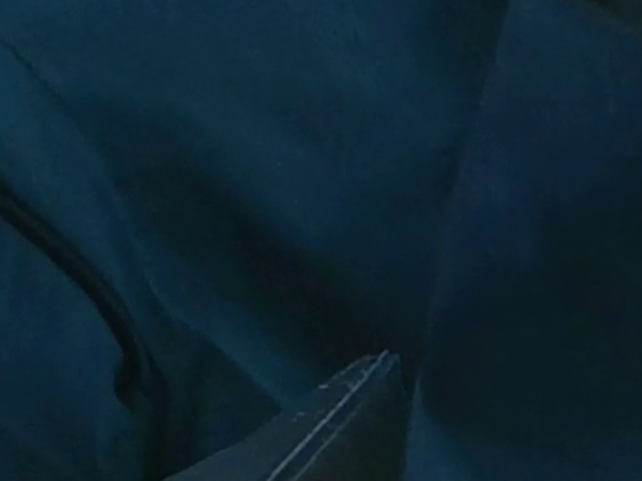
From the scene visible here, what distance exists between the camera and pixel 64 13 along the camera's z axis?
236 mm

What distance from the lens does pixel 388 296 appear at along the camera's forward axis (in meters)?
0.212

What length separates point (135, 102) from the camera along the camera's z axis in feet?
0.769

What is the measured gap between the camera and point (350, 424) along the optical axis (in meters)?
0.122

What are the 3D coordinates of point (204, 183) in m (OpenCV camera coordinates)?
(-0.022, -0.012, 0.231)

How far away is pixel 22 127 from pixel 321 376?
0.091 metres

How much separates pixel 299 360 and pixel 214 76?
5.9 cm

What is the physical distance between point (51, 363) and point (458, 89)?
0.448ft

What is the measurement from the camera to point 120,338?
263 mm

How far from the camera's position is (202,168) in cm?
23.0

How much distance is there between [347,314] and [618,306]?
75 millimetres

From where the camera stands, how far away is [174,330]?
0.828ft

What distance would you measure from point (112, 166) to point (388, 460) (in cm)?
12.6

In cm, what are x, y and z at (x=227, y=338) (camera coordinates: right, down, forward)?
(-1.8, 2.1, 23.7)

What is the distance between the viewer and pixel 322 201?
21.5 centimetres

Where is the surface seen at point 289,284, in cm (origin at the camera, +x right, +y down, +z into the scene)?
(-0.5, 0.9, 22.6)

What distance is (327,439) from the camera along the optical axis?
116 millimetres
